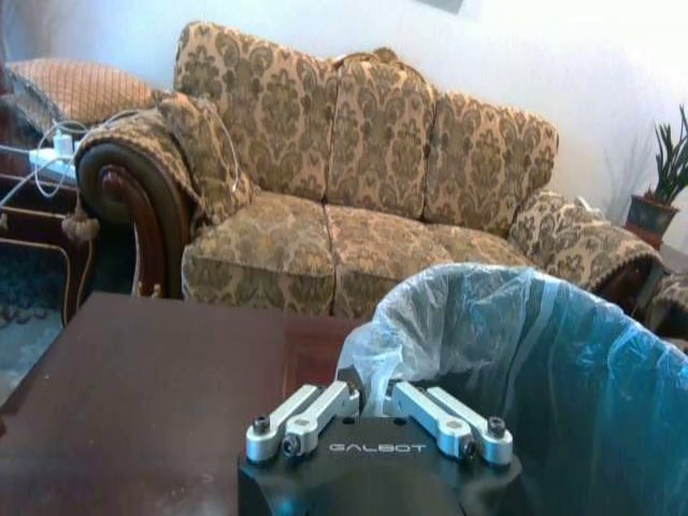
[INFO] the crinkled whitish bag at [536, 356] distance from viewpoint: 0.29 m.
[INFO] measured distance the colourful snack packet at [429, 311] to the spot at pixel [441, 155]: Not in the image.
